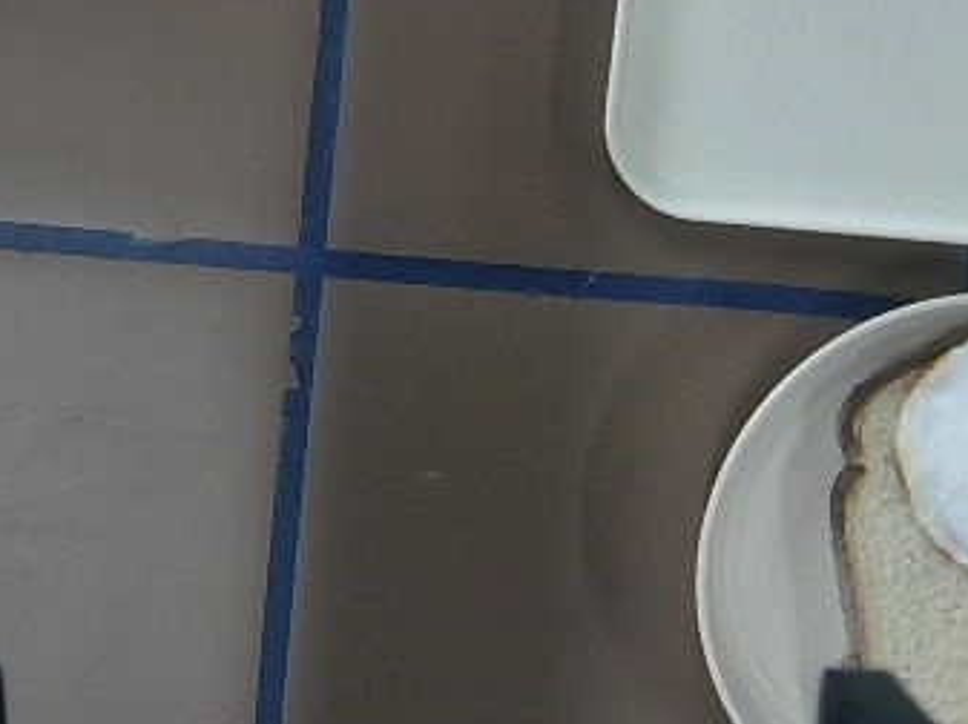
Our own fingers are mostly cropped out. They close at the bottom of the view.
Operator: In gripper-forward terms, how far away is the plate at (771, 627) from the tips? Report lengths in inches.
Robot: 12.2 in.
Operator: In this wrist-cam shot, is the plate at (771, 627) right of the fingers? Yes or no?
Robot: Yes.
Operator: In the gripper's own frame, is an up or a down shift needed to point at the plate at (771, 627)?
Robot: Down.
